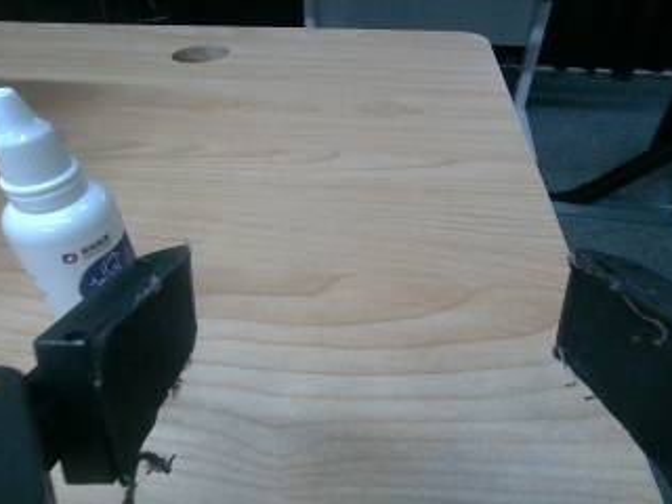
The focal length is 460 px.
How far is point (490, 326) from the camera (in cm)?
16.3
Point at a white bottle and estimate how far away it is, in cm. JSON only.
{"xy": [61, 217], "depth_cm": 12.7}
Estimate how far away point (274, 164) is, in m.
0.251
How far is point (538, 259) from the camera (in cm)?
19.1
